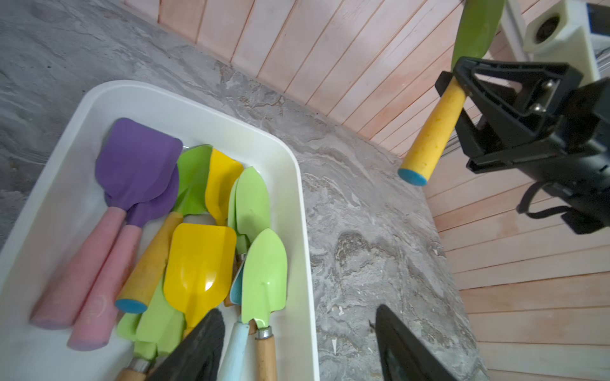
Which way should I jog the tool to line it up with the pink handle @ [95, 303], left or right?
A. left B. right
A
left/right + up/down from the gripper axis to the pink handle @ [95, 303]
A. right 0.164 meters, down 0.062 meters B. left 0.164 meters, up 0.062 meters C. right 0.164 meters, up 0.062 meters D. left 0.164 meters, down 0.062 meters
D
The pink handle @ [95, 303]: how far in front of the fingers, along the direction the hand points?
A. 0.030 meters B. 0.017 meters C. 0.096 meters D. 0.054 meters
D
